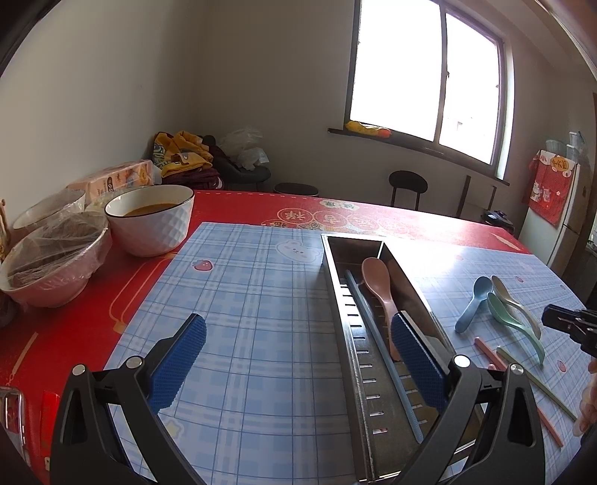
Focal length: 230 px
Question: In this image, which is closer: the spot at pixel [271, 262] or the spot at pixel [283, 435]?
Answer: The spot at pixel [283, 435]

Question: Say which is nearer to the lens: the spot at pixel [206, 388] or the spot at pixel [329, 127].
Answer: The spot at pixel [206, 388]

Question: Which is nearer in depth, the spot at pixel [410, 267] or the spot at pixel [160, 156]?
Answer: The spot at pixel [410, 267]

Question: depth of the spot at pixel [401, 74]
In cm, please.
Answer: About 104.7 centimetres

